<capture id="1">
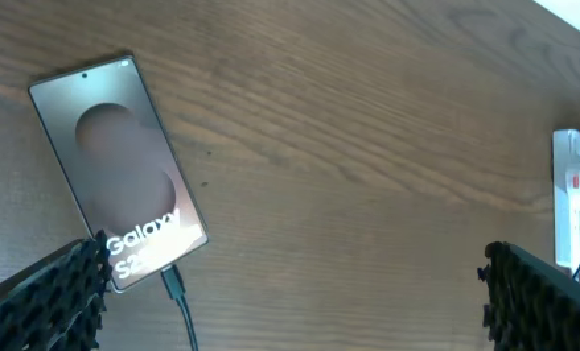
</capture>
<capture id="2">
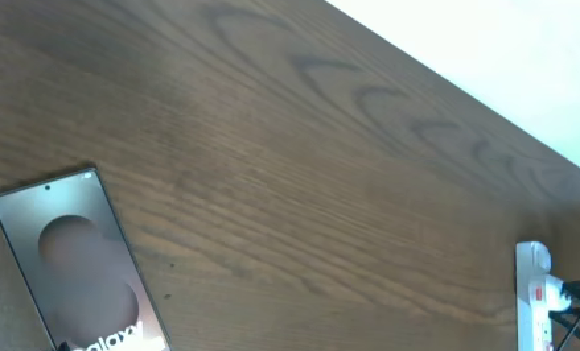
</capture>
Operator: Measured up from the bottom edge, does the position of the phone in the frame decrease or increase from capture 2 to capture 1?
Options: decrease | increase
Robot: increase
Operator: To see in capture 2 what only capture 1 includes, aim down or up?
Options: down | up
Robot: down
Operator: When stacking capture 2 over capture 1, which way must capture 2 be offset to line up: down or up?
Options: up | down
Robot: up
